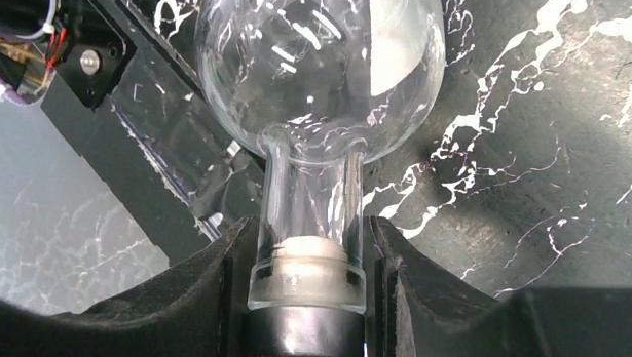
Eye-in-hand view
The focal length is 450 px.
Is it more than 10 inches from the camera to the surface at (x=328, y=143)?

nope

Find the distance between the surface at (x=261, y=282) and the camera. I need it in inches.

The surface at (x=261, y=282) lies at roughly 4.6 inches from the camera.

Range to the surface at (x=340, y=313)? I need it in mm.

The surface at (x=340, y=313) sits 111 millimeters from the camera.

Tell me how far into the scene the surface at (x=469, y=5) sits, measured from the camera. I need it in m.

The camera is separated from the surface at (x=469, y=5) by 0.237 meters.

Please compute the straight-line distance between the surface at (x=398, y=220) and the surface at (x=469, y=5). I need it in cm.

The direct distance between the surface at (x=398, y=220) and the surface at (x=469, y=5) works out to 12.9 centimeters.

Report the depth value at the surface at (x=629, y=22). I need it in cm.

The z-distance from the camera to the surface at (x=629, y=22) is 20.6 centimeters.

